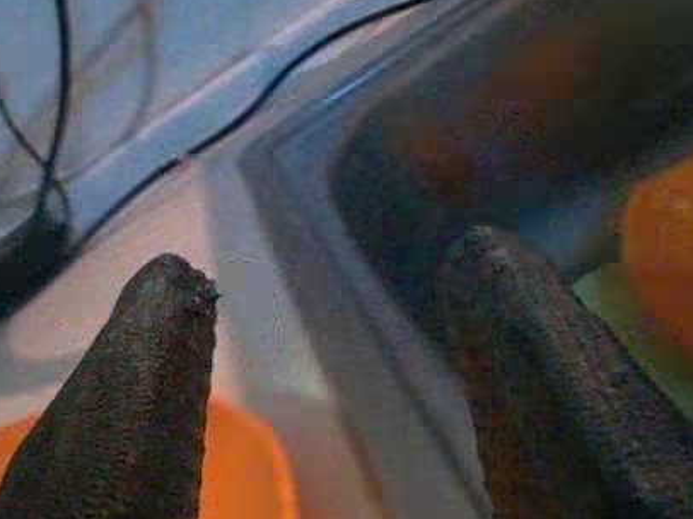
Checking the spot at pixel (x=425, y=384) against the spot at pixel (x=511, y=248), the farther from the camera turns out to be the spot at pixel (x=425, y=384).
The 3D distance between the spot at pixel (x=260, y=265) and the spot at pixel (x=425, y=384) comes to 139 millimeters.
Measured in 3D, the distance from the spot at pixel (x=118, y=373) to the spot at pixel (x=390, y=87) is 380 millimeters.
